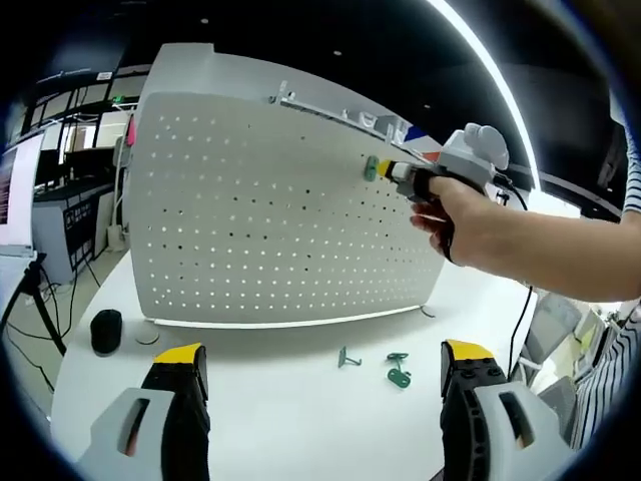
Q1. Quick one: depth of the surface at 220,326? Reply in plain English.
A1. Seen from the camera, the surface at 220,326 lies at a depth of 0.336 metres.

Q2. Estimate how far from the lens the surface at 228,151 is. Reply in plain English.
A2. Looking through the camera, the surface at 228,151 is about 0.241 metres away.

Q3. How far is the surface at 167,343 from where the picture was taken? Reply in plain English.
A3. The estimated depth of the surface at 167,343 from the camera is 0.253 metres.

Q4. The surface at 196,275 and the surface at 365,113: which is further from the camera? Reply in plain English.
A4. Comparing how far the surface at 196,275 and the surface at 365,113 are from the camera, the farther is the surface at 365,113.

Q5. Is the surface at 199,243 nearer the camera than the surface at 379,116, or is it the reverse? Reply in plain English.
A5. Out of the surface at 199,243 and the surface at 379,116, closest to the camera is the surface at 199,243.

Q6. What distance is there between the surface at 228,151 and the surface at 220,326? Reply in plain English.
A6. A string stretched from the surface at 228,151 to the surface at 220,326 would measure 0.292 metres.

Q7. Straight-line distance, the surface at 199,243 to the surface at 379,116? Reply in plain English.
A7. Measured point to point, the surface at 199,243 and the surface at 379,116 are 3.253 metres apart.

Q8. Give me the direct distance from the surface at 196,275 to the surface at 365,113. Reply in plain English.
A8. In the real scene, the surface at 196,275 and the surface at 365,113 are separated by 2.856 metres, point to point.

